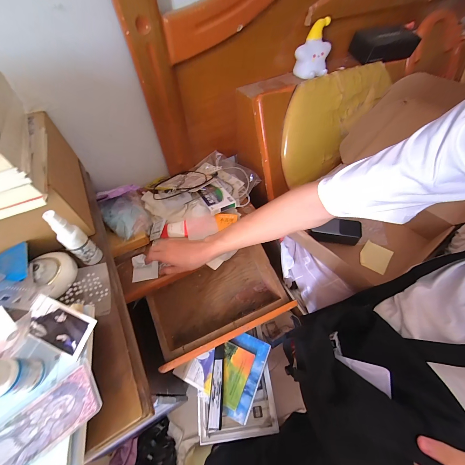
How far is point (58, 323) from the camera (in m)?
0.27
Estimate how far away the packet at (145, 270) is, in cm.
54.0
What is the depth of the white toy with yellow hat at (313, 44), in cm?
62.6
